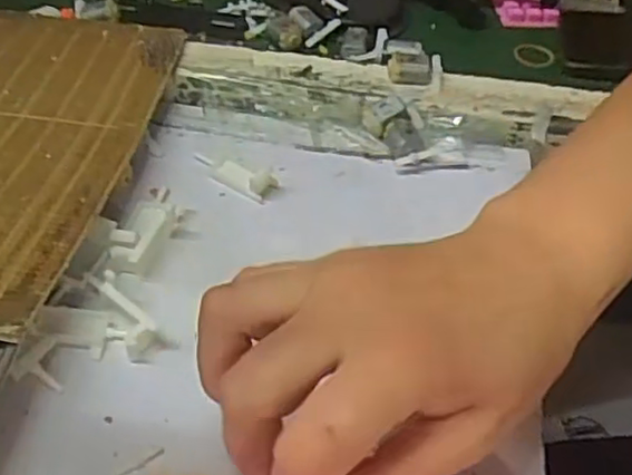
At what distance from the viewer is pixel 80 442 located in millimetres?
320

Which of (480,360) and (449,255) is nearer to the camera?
(480,360)

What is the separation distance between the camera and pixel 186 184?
1.442 ft

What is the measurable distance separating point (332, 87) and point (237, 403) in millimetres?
324

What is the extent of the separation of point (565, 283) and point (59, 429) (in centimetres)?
22.4

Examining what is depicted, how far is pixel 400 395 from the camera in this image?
0.204m

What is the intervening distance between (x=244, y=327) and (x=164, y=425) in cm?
12.1

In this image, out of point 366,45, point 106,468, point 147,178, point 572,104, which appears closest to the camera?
point 106,468

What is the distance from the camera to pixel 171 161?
45.5cm

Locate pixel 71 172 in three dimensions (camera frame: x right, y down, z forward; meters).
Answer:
(-0.134, -0.036, 0.398)

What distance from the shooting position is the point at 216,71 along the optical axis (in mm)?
501

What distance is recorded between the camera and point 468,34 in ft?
1.899

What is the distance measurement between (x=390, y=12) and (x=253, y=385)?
17.12 inches

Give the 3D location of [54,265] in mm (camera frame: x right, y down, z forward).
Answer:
(-122, 13, 337)

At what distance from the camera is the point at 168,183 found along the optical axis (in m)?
0.440

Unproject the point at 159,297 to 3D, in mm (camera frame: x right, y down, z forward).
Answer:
(-82, 31, 380)

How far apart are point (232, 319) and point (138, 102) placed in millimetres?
264

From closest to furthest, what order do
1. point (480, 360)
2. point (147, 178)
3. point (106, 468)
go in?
point (480, 360) < point (106, 468) < point (147, 178)

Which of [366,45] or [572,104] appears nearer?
[572,104]

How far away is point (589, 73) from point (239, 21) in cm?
26.3

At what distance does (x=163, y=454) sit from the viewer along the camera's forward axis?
31.6 cm

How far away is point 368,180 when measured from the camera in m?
0.455

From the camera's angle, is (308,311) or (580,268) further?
(580,268)
